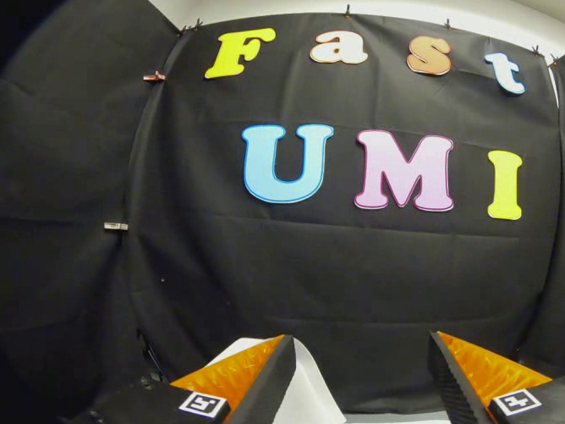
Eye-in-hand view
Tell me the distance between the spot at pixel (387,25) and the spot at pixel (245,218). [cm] Around 125 centimeters
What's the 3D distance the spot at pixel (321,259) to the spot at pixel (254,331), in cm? Around 43 centimeters
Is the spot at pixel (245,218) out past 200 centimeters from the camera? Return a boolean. False
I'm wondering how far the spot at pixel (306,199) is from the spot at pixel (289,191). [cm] Around 7 centimeters
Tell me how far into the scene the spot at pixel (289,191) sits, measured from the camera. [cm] Around 99 centimeters
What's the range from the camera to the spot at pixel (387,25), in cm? Around 102 centimeters
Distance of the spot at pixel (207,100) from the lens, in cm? Around 111 centimeters
